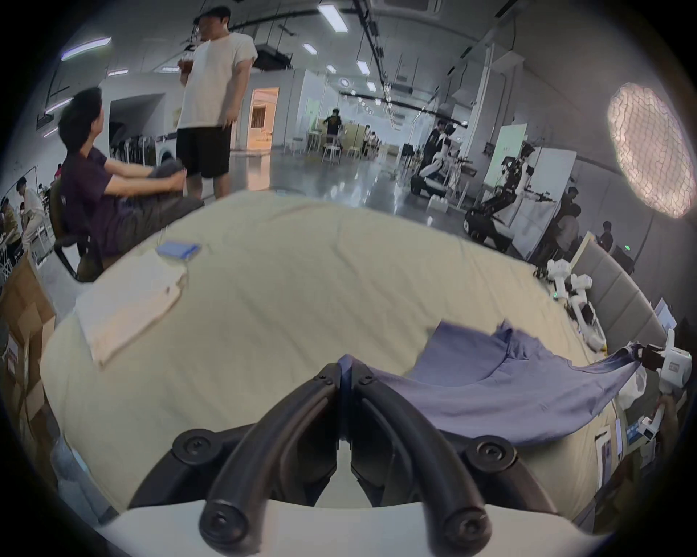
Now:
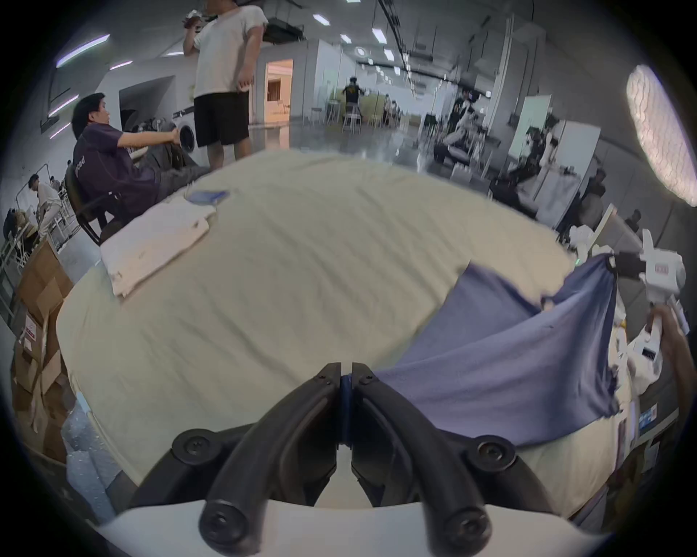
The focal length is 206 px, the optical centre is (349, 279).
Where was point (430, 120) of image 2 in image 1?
[408, 150]
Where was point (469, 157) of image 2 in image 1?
[445, 186]
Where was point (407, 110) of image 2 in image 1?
[386, 140]
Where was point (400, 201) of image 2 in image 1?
[373, 258]
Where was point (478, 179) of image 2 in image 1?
[454, 209]
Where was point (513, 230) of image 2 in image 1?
[489, 273]
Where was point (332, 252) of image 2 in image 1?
[302, 328]
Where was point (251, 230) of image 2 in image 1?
[222, 298]
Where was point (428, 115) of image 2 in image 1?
[406, 145]
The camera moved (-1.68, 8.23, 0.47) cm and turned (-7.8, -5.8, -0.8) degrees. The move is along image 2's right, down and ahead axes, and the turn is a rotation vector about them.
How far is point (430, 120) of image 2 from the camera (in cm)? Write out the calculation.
Same point in image 1: (408, 150)
Lens distortion: too large to triangulate
Estimated depth ≈ 431.5 cm
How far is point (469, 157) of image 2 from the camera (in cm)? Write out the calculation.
Same point in image 1: (445, 186)
Lens distortion: too large to triangulate
Estimated depth ≈ 282.9 cm
